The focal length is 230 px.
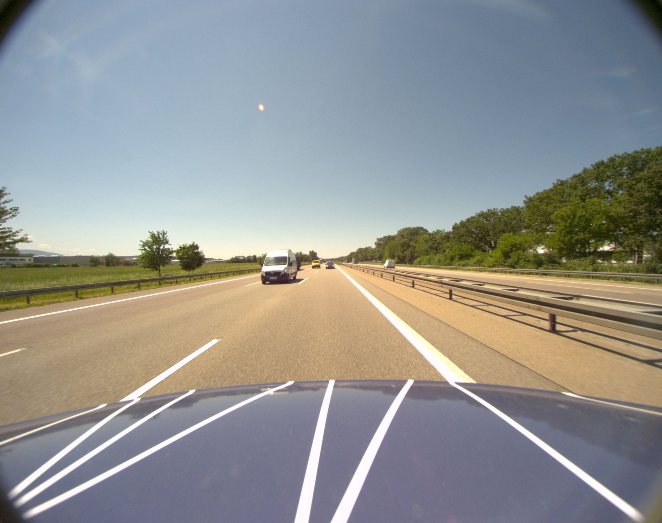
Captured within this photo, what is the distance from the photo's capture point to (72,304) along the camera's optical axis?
37.1ft

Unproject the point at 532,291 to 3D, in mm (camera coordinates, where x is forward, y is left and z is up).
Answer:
(12297, -10590, -1448)

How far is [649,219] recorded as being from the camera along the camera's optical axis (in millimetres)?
17825

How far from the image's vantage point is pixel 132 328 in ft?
21.1

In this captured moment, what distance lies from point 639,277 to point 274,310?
84.6ft

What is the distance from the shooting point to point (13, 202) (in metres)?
13.4

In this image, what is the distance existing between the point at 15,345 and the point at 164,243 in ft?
80.2

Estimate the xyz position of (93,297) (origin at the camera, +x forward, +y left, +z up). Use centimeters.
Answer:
(1364, 1404, -194)

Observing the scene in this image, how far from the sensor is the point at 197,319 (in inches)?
283

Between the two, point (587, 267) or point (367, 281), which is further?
point (587, 267)

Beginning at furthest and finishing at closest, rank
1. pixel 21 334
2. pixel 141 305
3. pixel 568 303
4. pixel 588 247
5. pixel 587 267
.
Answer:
1. pixel 588 247
2. pixel 587 267
3. pixel 141 305
4. pixel 568 303
5. pixel 21 334

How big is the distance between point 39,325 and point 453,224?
70.0 metres

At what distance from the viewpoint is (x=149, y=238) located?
2589 cm

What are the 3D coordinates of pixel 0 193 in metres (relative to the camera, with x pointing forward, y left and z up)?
(12.50, 17.84, 3.77)

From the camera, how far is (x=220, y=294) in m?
13.1

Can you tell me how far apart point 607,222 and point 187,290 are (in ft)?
137

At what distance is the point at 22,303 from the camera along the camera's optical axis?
11657mm

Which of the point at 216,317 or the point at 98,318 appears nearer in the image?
the point at 216,317

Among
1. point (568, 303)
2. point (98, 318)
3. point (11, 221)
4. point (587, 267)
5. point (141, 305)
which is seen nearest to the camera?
point (98, 318)

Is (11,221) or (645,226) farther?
(645,226)

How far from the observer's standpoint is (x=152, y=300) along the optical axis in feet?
38.1

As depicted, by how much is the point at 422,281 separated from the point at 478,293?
4.06 meters

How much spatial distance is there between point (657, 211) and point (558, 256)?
1035 cm
